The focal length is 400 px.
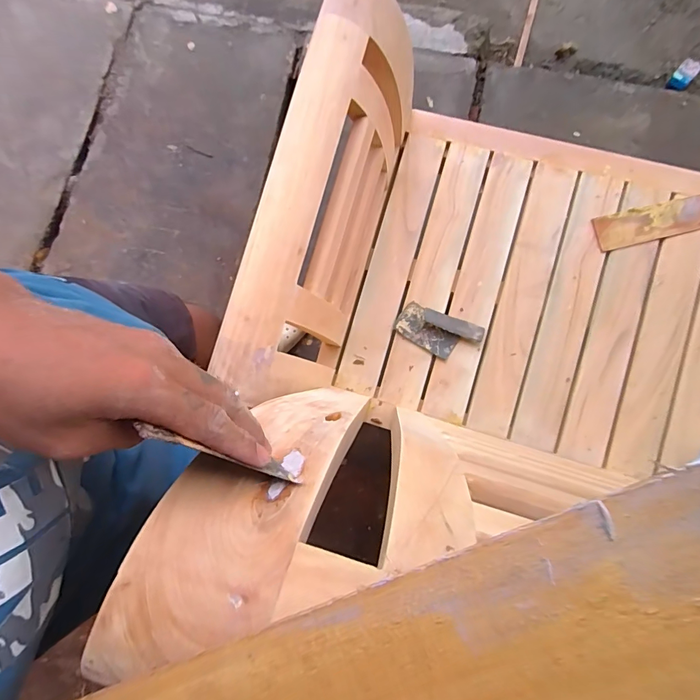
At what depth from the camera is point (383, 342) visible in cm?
74.5

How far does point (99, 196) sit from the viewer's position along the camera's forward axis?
4.191 feet

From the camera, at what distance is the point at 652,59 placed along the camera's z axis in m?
1.366

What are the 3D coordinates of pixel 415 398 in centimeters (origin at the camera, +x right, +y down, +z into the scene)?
(11.9, 8.8, 73.2)

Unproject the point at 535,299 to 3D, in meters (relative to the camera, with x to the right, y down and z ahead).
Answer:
(0.339, -0.092, 0.741)

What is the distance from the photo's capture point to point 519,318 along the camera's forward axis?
0.740m

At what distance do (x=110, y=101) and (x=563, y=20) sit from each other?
1558 millimetres

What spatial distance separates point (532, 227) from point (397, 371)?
37.1 centimetres

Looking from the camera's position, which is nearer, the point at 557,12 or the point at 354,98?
the point at 354,98

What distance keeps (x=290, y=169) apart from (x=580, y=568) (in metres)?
0.521

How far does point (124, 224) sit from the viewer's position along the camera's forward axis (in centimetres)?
125.7

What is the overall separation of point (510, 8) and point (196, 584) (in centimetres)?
190.6

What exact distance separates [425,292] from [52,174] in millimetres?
1296

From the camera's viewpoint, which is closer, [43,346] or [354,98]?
[43,346]

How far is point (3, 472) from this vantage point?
197mm

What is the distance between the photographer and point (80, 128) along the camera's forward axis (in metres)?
1.281

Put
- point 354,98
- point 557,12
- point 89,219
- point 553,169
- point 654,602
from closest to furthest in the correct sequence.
1. point 654,602
2. point 354,98
3. point 553,169
4. point 89,219
5. point 557,12

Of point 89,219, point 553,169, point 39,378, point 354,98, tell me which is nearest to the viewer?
point 39,378

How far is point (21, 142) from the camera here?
1.280m

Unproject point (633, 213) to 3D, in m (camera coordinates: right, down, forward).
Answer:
(0.516, -0.249, 0.736)

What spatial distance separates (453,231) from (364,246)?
183mm

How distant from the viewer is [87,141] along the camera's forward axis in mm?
1286

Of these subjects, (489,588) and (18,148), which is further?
(18,148)
